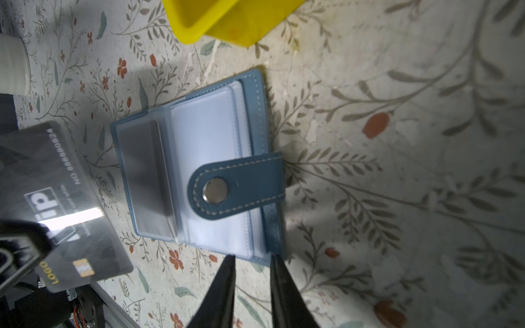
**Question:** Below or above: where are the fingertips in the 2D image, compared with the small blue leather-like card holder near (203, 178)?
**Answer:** below

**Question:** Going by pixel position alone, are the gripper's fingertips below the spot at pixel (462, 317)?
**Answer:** no

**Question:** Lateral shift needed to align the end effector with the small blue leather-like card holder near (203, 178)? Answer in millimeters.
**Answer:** left: 20 mm

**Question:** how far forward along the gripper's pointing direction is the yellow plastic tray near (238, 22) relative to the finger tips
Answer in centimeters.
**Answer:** around 2.5 cm

